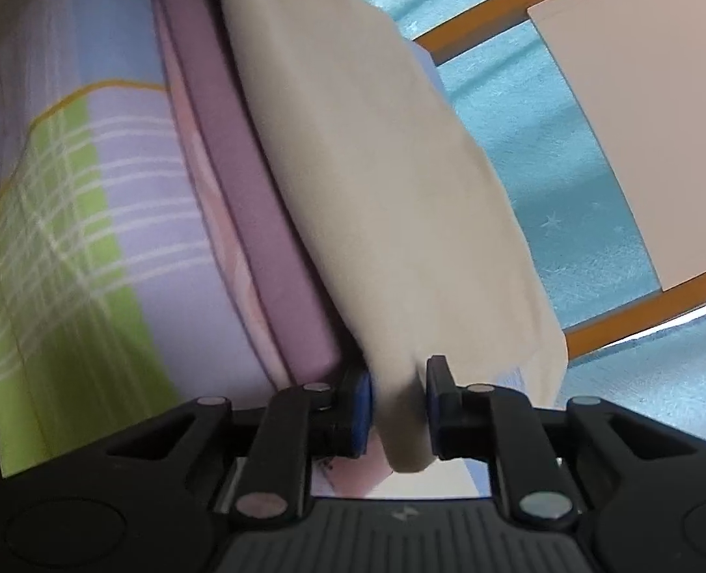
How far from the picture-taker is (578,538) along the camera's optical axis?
0.052 meters

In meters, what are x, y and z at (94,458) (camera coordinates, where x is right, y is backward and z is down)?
(-0.044, -0.069, 0.028)

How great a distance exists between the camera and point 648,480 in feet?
0.191

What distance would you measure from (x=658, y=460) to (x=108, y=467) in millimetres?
87

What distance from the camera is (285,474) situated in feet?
0.227

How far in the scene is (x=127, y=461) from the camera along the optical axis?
70 mm

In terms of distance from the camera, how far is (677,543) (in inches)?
1.76

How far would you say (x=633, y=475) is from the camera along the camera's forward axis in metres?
0.060

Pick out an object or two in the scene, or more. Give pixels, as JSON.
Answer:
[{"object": "mauve cloth", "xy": [258, 159]}, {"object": "checked sheet", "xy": [88, 173]}]

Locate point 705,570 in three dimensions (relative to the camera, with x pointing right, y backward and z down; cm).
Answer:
(4.0, -3.8, 3.5)

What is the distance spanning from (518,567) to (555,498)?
1.5cm

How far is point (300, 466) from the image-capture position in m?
0.071

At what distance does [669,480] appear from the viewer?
0.057m

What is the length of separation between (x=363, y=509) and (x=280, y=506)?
0.037ft
